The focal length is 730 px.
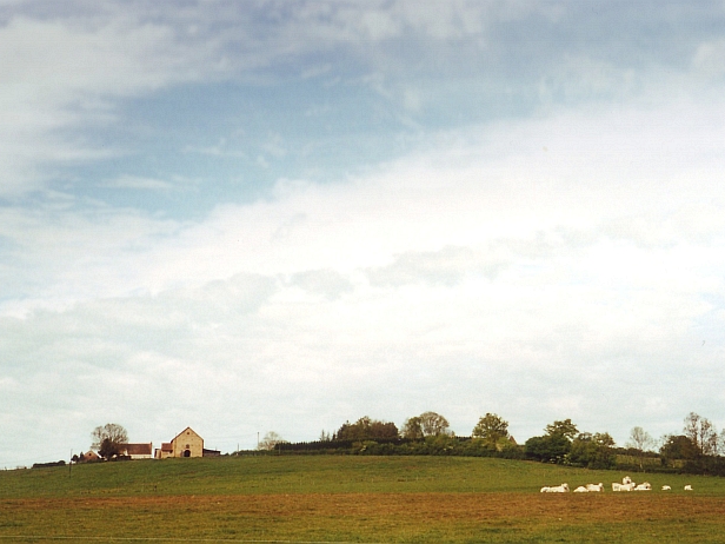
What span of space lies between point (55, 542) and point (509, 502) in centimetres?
2963

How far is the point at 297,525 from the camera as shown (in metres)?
33.8

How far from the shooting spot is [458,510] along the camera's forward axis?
41082mm

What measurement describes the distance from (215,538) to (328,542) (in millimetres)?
5256

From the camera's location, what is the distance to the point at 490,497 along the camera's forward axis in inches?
2119

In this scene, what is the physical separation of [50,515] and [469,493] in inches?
1232

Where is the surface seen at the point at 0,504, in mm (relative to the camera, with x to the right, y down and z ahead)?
(-28777, 18531, 58934)

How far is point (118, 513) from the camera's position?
42.7 meters

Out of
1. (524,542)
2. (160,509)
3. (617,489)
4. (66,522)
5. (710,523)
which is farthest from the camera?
(617,489)

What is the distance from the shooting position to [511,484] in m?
74.1

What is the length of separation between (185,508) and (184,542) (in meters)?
19.9

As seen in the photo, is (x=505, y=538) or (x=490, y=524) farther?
(x=490, y=524)

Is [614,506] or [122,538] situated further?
[614,506]

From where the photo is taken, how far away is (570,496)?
2177 inches

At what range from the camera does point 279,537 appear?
2938 centimetres

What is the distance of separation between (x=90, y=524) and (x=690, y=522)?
28051 mm

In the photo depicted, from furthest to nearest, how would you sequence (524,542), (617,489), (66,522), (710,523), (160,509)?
(617,489) > (160,509) > (66,522) > (710,523) > (524,542)

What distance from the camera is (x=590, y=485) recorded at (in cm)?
6510

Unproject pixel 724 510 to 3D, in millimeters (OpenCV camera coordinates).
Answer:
(18841, 12429, 37820)

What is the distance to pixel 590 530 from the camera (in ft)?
98.9

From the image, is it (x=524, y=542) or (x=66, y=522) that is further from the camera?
(x=66, y=522)

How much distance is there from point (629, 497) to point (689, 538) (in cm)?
2723

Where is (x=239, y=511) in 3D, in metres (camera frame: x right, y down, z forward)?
(-7.13, 13.93, 42.73)
